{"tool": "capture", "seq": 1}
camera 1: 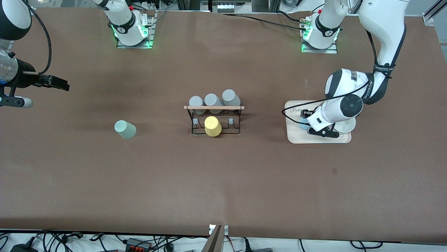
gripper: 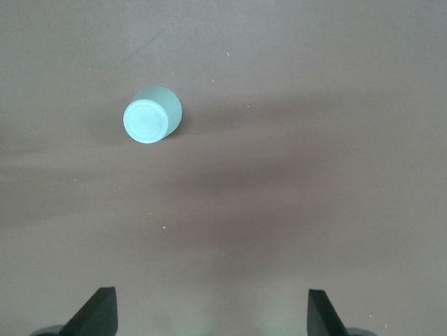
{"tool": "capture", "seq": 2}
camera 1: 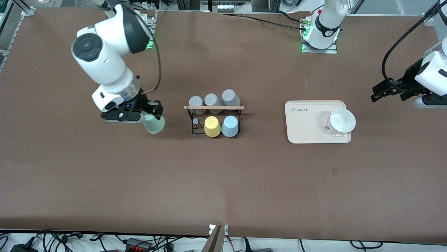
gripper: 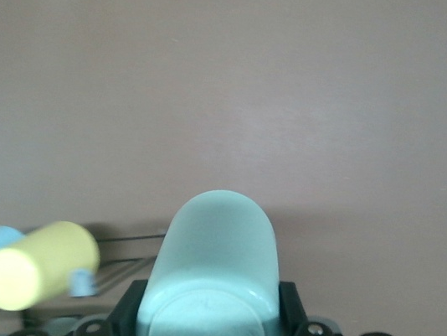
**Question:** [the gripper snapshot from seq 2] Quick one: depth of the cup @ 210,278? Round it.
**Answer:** approximately 4 inches

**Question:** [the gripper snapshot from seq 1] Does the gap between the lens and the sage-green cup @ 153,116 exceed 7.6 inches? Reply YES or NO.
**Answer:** YES

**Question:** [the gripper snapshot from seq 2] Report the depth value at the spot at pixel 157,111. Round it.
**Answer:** approximately 17 inches

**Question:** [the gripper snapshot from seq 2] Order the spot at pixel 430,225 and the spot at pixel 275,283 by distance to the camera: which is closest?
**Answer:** the spot at pixel 275,283

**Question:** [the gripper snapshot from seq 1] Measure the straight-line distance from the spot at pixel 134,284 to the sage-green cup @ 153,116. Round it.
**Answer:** approximately 13 inches

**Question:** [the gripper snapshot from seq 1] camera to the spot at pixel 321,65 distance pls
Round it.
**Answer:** approximately 18 inches

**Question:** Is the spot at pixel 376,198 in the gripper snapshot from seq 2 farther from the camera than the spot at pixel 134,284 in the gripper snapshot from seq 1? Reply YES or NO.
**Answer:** NO

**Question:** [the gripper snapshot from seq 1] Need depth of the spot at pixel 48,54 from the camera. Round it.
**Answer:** approximately 18 inches

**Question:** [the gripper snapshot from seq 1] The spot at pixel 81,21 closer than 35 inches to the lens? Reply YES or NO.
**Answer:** YES

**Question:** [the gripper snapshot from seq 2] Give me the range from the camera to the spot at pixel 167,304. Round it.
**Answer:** approximately 4 inches

